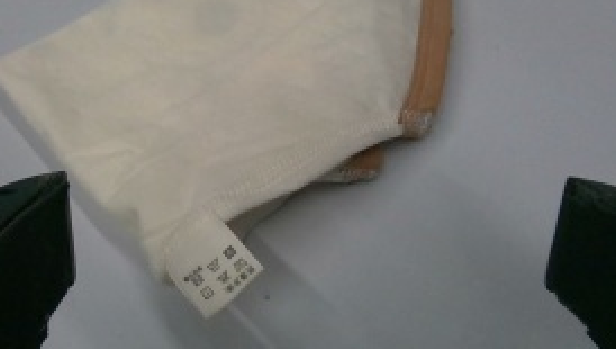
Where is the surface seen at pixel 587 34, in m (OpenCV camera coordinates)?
(0.110, -0.055, 0.201)

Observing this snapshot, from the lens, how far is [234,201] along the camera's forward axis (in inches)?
5.50

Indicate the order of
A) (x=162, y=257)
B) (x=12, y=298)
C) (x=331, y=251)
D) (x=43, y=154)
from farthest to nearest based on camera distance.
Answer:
1. (x=43, y=154)
2. (x=331, y=251)
3. (x=162, y=257)
4. (x=12, y=298)

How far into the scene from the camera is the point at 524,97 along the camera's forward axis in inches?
7.30

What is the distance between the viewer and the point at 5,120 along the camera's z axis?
0.189 meters

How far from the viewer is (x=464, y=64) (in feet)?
0.647

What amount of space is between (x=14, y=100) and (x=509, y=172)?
0.183 metres

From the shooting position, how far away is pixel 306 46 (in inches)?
7.53

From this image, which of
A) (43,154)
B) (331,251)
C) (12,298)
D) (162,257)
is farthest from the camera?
(43,154)

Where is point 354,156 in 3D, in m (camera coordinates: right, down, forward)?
(0.015, -0.006, 0.163)

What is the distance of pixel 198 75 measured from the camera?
0.616 ft

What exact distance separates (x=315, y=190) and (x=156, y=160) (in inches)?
2.15

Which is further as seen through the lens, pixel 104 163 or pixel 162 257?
pixel 104 163

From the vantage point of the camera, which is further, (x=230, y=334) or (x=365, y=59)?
(x=365, y=59)

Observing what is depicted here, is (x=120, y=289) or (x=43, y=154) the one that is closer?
(x=120, y=289)

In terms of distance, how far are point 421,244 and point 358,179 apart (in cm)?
2.9

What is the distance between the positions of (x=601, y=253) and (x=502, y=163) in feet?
0.319

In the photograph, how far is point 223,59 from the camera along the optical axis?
0.192m

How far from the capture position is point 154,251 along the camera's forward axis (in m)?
0.137

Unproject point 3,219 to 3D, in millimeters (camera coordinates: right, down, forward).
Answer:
(-39, 6, 59)

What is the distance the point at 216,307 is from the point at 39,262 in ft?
0.199

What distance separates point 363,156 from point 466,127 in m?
0.042

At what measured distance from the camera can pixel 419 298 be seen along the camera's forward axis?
0.147 metres
